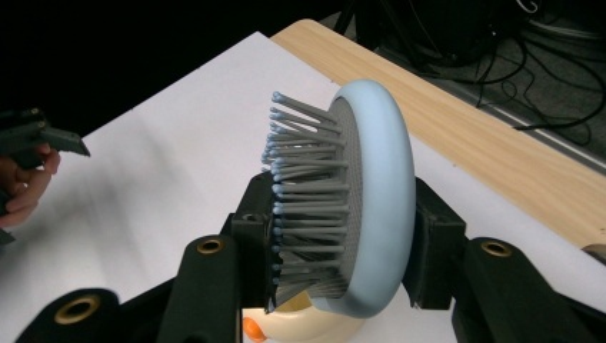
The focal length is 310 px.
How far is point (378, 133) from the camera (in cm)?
7.7
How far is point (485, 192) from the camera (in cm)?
29.9
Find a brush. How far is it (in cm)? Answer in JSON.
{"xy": [338, 157], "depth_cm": 8.8}
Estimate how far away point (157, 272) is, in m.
0.325
